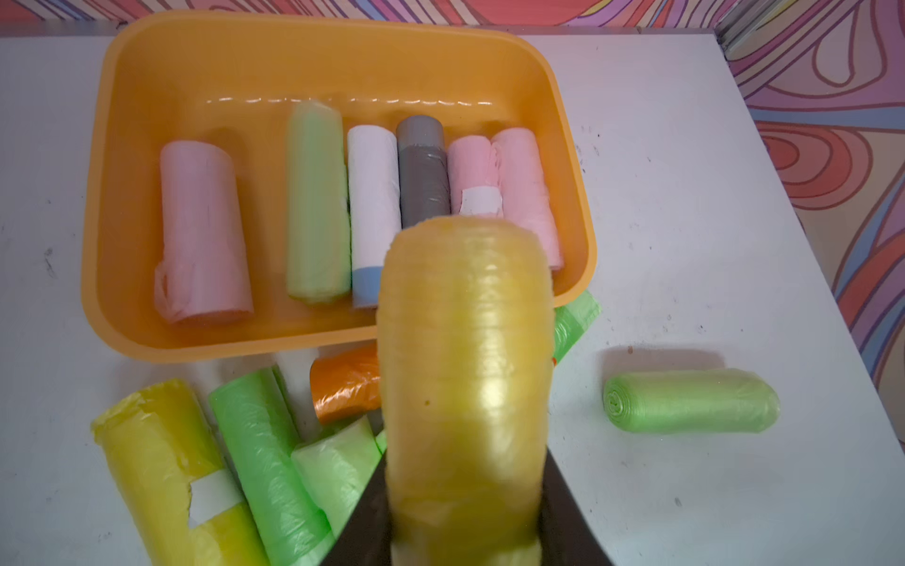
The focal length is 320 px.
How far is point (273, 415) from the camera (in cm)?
22.2
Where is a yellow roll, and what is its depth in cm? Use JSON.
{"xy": [466, 289], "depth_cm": 5.8}
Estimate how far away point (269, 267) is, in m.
0.27
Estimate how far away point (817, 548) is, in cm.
31.6
